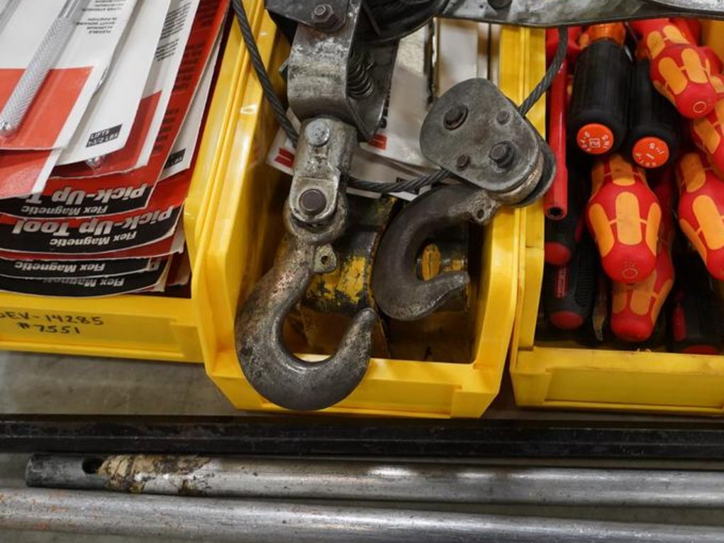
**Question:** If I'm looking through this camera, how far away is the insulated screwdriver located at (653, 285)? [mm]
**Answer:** 607

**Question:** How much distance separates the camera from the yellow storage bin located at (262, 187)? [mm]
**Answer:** 612

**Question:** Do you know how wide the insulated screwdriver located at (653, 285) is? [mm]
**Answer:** 30

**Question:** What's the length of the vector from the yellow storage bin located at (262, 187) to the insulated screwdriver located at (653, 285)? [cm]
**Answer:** 20.7

